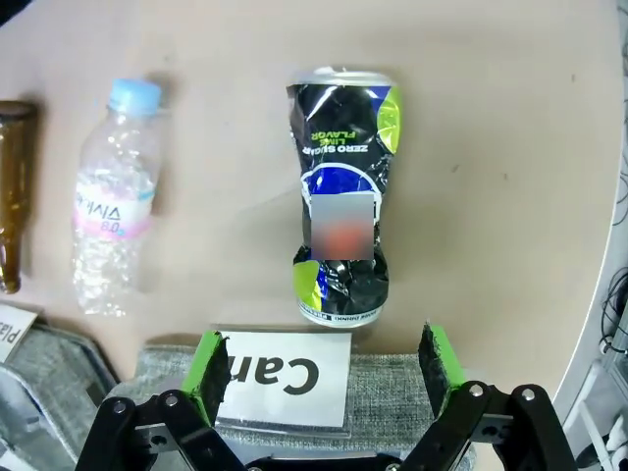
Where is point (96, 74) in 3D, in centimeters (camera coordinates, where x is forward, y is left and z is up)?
(20.9, 16.3, 12.6)

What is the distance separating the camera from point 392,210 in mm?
217

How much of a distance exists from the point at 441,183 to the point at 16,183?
34.2 centimetres

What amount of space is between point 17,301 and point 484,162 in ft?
1.669

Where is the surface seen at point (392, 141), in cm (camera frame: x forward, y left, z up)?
(16.2, -3.7, 4.8)

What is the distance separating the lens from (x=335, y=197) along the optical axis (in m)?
0.173

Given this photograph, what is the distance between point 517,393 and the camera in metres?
0.084

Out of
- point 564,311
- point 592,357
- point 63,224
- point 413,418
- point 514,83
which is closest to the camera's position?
point 514,83

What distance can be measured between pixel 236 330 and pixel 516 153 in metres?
0.239

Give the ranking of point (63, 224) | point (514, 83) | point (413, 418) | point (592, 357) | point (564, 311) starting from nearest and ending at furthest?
point (514, 83) < point (413, 418) < point (564, 311) < point (63, 224) < point (592, 357)

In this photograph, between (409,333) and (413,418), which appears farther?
(409,333)

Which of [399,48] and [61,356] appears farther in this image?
[61,356]

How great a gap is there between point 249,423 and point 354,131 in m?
0.181

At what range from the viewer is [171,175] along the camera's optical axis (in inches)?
9.12

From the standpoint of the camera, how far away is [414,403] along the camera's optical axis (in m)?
0.211

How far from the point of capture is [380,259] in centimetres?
19.0

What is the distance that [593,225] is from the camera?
0.196m

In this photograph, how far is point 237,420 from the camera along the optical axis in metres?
0.205

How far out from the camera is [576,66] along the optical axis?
0.525 feet

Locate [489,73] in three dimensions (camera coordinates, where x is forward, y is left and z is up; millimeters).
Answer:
(175, -103, 100)

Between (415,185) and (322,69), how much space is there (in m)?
0.090

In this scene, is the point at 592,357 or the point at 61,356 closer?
the point at 61,356

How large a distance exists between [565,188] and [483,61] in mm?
99
